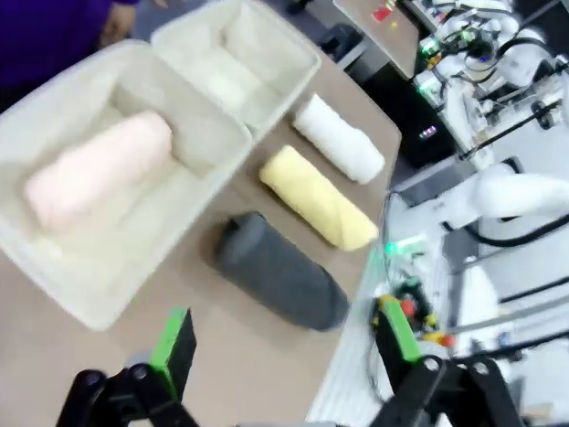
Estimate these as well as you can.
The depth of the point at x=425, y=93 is 1.65 m.
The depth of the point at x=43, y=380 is 0.26 m.
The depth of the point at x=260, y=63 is 0.63 m.
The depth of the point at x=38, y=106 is 0.27 m.
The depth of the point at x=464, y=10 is 1.24 m.
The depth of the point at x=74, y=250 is 0.34 m.
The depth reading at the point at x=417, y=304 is 0.88 m.
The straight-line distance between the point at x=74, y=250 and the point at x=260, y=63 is 0.50 m.
